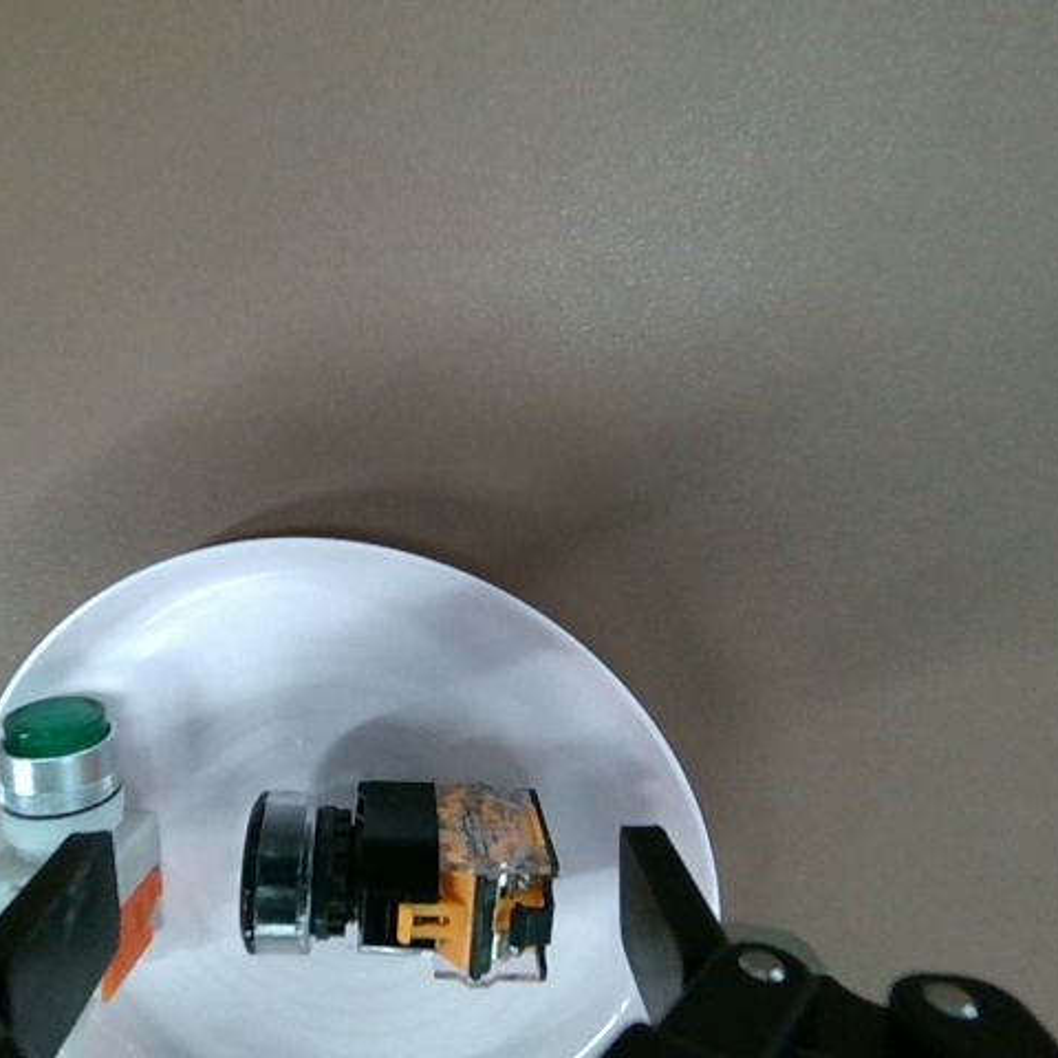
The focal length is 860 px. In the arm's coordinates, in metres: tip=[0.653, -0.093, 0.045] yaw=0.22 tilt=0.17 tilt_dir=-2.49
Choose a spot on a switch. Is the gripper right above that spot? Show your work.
Switch: at (400, 871)
Spot straight below the gripper: (409, 736)
Offset right in the picture ~ 0.003 m
Offset up in the picture ~ -0.015 m
Picture right, in the arm's axes = (cos(yaw), sin(yaw)) = (cos(0.22), sin(0.22)) = (0.976, 0.218)
Picture up, in the arm's axes = (-sin(yaw), cos(yaw)) = (-0.218, 0.976)
Move = offset right * picture right + offset up * picture up = 0.003 * (0.976, 0.218) + (-0.015) * (-0.218, 0.976) = (0.006, -0.014) m
Target = tip + move = (0.653, -0.093) + (0.006, -0.014) = (0.659, -0.107) m
Length of the move = sqrt(0.006**2 + (-0.014)**2) = 0.015 m
Lined up (within 0.02 m)? 0.015 < 0.02, so yes
